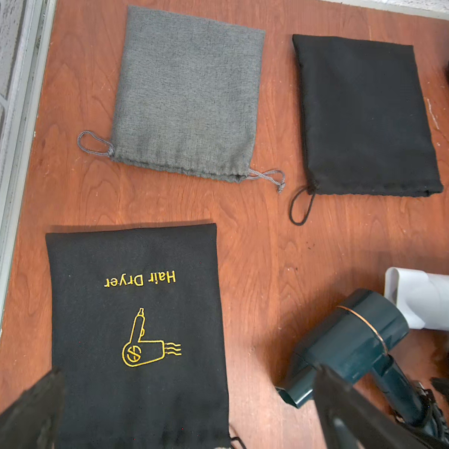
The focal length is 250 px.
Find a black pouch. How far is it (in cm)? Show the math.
Location: (138, 334)
Edge pixels: (52, 344), (223, 335)
Apparent size = √((223 - 52)² + (344 - 335)²) = 171 px
Actual size ≈ 20.7 cm
Depth = focal length × actual size / apparent size = 250 × 20.7 / 171 = 30.3 cm
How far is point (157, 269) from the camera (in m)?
0.32
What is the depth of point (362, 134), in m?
0.37
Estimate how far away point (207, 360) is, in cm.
31.0
